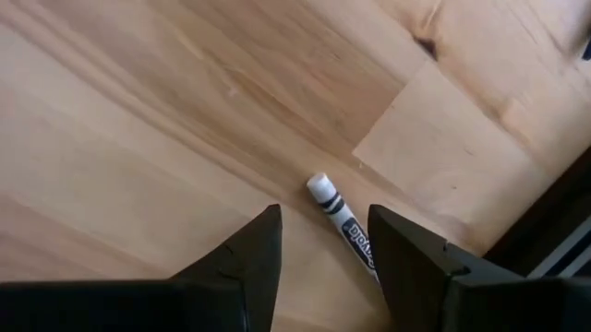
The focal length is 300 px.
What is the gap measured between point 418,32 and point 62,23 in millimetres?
113

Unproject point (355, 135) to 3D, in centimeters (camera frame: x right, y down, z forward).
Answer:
(2.1, -1.2, 11.3)

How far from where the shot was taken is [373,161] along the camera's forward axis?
118 mm

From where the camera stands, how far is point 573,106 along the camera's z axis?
122mm

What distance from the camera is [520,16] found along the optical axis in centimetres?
10.7

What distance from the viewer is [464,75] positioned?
111 millimetres

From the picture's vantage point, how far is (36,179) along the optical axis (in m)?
0.102

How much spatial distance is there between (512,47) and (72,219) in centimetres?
17.4

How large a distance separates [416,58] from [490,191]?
0.069 metres

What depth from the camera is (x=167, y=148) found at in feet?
0.344

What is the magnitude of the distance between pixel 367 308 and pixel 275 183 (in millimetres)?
79

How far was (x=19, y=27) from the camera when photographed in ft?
0.286

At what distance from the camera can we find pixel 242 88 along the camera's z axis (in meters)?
0.102

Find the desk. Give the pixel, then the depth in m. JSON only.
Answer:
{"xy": [138, 138], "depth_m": 0.102}

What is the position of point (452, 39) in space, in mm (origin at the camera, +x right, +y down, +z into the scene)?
(54, -45, 106)

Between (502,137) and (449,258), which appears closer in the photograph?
(449,258)

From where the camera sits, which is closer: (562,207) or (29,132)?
(29,132)
